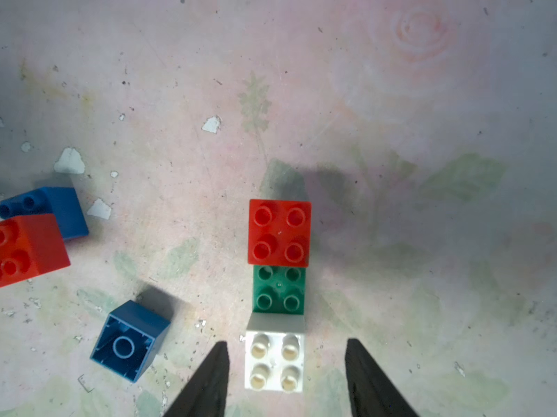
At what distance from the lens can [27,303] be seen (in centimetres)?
16.7

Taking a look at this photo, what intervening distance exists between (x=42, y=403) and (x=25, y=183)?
0.150 m

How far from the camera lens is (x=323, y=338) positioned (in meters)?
0.159

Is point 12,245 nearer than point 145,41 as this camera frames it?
Yes

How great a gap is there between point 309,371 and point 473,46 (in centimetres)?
22.5

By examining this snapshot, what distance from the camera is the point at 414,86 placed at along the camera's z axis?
0.150 m

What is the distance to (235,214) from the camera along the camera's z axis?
0.158 m

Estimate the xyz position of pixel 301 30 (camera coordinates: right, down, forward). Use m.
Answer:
(0.015, -0.106, 0.152)

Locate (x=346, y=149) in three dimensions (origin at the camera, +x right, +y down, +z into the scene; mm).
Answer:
(45, -36, 153)

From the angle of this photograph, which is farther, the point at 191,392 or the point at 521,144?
the point at 521,144

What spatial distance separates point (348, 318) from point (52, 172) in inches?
8.77

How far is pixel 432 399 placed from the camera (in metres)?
0.158

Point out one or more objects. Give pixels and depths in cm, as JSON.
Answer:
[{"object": "white brick", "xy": [275, 361], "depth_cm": 11.8}, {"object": "green brick", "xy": [278, 289], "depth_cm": 13.5}, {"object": "red brick", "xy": [279, 233], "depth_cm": 11.7}]

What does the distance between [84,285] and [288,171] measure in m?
0.162

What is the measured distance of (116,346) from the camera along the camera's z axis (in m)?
0.143

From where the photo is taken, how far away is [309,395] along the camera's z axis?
6.38 inches

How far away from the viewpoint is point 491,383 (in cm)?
15.6
